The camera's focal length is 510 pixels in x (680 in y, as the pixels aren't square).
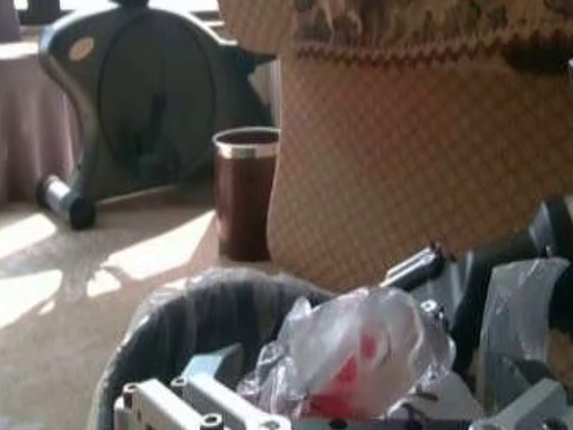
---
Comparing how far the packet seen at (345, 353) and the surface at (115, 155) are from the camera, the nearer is the packet seen at (345, 353).
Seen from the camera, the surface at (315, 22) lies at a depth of 872mm.
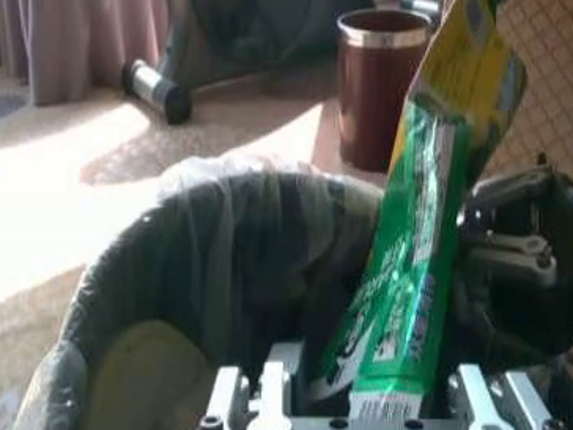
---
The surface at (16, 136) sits 1542mm from the camera.
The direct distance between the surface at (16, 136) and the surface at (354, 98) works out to 990mm.
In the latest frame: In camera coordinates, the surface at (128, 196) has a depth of 1207mm.
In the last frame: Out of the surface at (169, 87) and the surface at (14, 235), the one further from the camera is the surface at (169, 87).
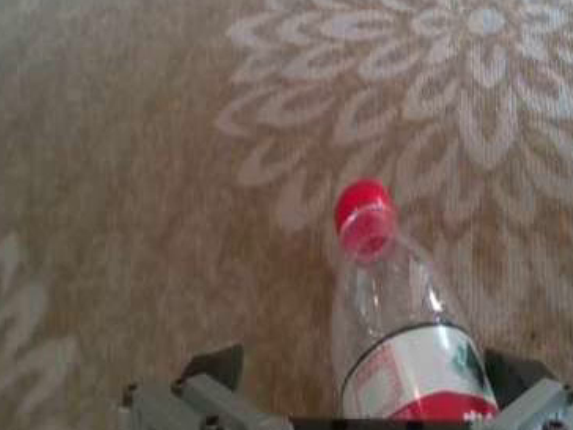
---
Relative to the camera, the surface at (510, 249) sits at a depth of 283mm.
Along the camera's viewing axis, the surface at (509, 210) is 298mm out.
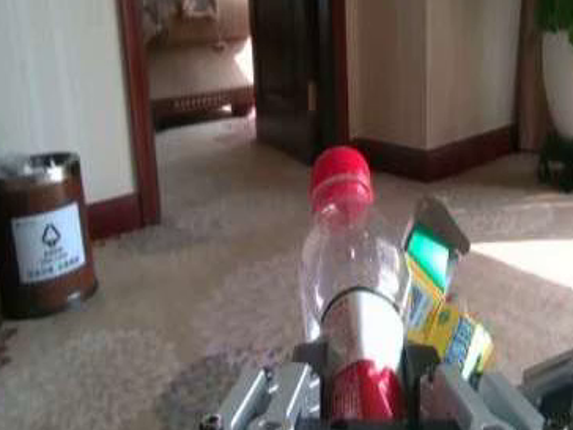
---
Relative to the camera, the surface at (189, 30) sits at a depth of 3472mm.
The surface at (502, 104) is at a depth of 2214mm.
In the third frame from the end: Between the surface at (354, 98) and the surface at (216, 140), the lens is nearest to the surface at (354, 98).
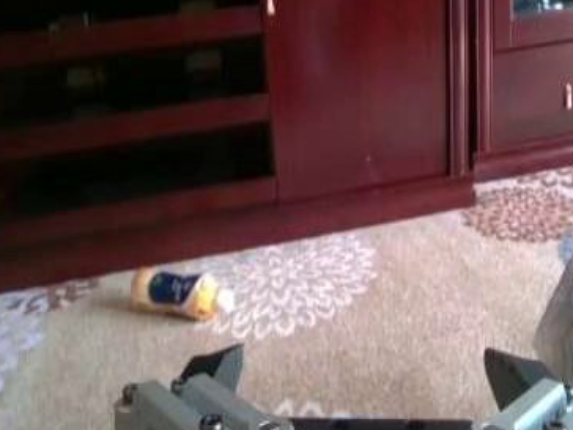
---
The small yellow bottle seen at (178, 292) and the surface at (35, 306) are 374mm apart.
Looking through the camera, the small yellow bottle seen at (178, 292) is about 1019mm away.
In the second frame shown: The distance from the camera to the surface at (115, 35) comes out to 1825mm.
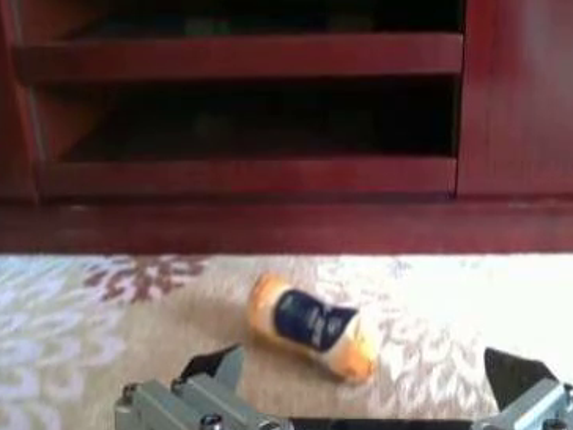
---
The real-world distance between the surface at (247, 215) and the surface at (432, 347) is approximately 359mm.
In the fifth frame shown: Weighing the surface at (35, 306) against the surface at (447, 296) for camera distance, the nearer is the surface at (447, 296).
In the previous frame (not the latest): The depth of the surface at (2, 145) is 1201mm.
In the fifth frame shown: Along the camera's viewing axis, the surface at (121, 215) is 1252mm out.
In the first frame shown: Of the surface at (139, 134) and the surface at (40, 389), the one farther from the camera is the surface at (139, 134).
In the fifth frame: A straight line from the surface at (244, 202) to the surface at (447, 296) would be 535mm long.
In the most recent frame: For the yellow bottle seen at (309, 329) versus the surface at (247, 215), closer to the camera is the yellow bottle seen at (309, 329).
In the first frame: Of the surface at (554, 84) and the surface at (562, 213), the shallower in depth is the surface at (562, 213).
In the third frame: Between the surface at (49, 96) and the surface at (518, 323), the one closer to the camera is the surface at (518, 323).
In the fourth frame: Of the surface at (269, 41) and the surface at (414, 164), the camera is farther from the surface at (269, 41).
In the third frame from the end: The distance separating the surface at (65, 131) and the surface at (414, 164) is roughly 1263mm.
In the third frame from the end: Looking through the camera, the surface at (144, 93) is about 1762mm away.
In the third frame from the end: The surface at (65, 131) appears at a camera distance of 1673mm.
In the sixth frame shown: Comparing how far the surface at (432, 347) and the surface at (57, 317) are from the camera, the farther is the surface at (57, 317).
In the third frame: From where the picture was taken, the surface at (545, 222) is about 286mm away.
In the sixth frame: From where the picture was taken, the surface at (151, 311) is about 788mm away.
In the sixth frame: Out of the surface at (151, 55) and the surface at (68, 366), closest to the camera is the surface at (68, 366).
